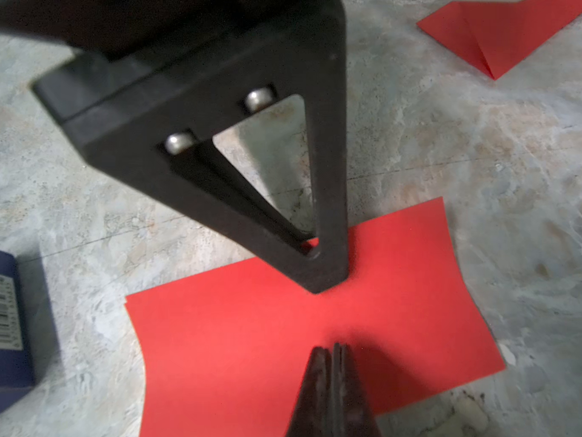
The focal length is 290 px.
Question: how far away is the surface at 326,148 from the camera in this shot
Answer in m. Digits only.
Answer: 0.074

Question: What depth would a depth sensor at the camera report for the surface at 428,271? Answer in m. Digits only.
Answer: 0.100

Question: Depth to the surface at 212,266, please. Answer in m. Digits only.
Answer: 0.126

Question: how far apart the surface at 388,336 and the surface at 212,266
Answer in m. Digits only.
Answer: 0.074

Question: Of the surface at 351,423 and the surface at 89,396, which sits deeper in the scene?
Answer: surface at 89,396

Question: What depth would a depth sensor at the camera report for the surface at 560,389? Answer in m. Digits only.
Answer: 0.080

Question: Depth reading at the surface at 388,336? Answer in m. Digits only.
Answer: 0.095

